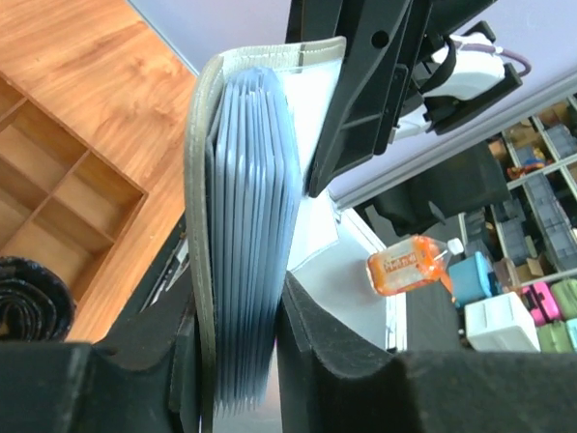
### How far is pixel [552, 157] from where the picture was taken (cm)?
506.4 cm

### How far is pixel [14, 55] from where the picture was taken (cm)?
49.3 cm

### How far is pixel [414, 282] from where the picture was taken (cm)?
92.4 cm

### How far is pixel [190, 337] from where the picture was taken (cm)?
8.0 cm

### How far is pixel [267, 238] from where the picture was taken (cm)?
9.1 cm

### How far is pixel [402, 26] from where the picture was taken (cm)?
21.0 cm

